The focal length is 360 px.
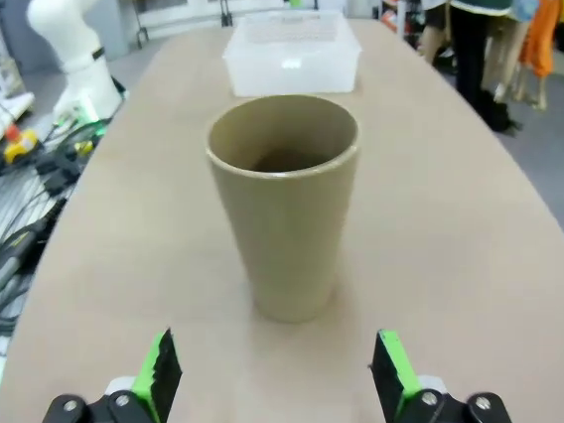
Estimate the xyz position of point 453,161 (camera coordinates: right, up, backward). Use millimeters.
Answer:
(214, 64, -414)

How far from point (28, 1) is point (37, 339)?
457.1 cm

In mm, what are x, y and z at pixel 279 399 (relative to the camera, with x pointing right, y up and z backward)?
(-1, -135, -234)

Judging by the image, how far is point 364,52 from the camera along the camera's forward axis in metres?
0.68

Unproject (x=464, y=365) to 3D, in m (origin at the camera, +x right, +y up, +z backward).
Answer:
(0.143, -0.118, -0.238)

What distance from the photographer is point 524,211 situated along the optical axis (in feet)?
1.14

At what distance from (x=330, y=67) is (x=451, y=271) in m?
0.37

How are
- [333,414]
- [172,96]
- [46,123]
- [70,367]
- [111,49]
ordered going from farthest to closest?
[111,49]
[46,123]
[172,96]
[70,367]
[333,414]

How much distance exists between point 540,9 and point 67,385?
291.5 centimetres

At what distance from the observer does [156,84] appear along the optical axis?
640mm

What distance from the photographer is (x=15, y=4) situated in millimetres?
2880

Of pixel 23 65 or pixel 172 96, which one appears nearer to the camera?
pixel 172 96

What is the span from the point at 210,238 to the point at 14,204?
0.61 metres

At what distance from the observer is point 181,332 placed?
0.28m

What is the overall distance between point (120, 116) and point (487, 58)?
7.359 ft

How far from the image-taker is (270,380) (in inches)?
9.65

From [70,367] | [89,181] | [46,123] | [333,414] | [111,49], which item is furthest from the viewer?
[111,49]

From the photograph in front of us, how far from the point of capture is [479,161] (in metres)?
0.41

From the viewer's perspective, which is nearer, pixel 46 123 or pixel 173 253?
pixel 173 253

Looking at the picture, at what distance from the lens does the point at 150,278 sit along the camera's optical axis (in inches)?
12.55

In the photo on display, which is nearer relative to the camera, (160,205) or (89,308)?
(89,308)

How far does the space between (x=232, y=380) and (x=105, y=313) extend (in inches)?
5.38

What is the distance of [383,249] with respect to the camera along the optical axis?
32.7cm
